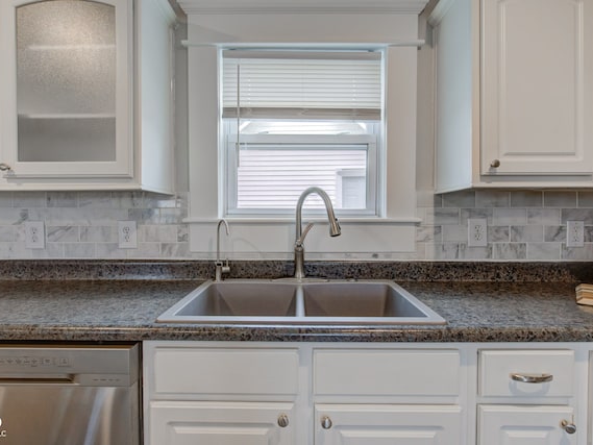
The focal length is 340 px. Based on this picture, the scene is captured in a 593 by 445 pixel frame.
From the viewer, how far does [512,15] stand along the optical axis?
115 cm

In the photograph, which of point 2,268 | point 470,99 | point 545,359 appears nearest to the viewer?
point 545,359

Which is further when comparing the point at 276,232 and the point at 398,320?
the point at 276,232

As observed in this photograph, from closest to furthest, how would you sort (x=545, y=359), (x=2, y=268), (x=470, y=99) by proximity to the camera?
(x=545, y=359) → (x=470, y=99) → (x=2, y=268)

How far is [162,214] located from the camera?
1476 millimetres

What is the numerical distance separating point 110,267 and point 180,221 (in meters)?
0.36

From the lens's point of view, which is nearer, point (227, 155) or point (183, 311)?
point (183, 311)

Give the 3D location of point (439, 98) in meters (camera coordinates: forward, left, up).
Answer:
(1.44, -0.61, 0.53)

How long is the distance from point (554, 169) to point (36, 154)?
179cm

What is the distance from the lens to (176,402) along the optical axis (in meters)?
0.87

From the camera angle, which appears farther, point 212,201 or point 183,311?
point 212,201

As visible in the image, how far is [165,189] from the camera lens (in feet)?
4.56

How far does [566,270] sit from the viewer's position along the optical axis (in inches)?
56.3

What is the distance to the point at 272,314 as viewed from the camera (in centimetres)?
137

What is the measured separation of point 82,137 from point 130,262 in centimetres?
55

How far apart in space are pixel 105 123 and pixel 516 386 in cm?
147

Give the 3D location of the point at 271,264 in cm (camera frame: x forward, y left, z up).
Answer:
(145, 11, -18)

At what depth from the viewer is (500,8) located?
1155 mm

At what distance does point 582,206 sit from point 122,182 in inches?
73.2

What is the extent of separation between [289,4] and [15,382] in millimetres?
1583

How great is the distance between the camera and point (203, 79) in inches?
56.9

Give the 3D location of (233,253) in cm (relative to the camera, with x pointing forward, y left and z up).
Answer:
(147, 27, -14)

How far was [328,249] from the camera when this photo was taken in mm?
1470
